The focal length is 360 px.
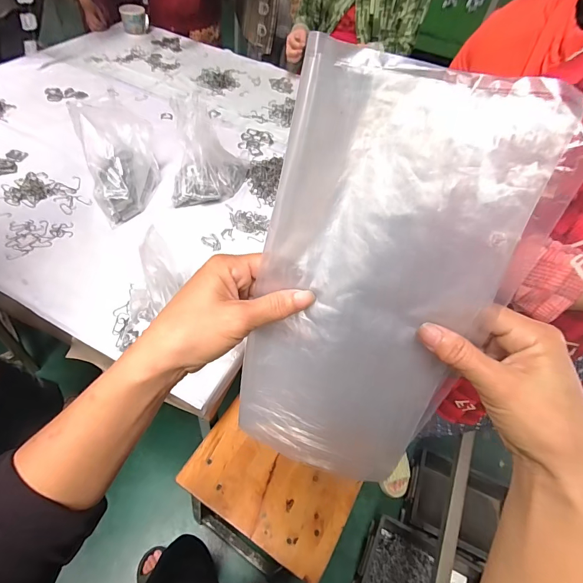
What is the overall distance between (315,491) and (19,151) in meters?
1.051

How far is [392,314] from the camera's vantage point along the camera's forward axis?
24.8 centimetres

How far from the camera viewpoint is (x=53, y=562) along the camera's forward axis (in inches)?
9.20

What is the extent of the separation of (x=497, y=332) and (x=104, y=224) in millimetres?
799

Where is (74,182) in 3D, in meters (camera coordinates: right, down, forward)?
(-0.517, -0.257, 0.852)

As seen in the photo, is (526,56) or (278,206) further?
(526,56)

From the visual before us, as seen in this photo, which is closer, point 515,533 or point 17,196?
point 515,533

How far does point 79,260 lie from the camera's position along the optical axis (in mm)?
739

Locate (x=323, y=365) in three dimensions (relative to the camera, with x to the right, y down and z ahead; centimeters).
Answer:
(2.4, 5.7, 27.4)

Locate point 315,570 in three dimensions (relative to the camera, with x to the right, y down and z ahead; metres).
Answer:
(0.039, 0.470, 0.587)

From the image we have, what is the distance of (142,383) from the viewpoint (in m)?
0.220

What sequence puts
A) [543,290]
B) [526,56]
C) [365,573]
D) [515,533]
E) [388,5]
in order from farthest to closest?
[388,5]
[365,573]
[526,56]
[543,290]
[515,533]

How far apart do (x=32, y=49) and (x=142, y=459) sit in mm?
1341

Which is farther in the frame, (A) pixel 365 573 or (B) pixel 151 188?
(A) pixel 365 573

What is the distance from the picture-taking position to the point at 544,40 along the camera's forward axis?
597 mm

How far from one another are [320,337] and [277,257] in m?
0.067

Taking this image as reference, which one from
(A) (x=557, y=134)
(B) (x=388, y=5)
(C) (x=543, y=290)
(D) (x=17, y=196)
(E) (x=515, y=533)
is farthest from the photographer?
(B) (x=388, y=5)

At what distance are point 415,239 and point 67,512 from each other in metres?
0.289

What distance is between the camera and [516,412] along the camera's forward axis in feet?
0.696

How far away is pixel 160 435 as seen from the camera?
4.043ft

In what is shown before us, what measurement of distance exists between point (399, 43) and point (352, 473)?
1443 mm

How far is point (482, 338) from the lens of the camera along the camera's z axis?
0.239m

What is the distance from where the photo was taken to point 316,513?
25.32 inches
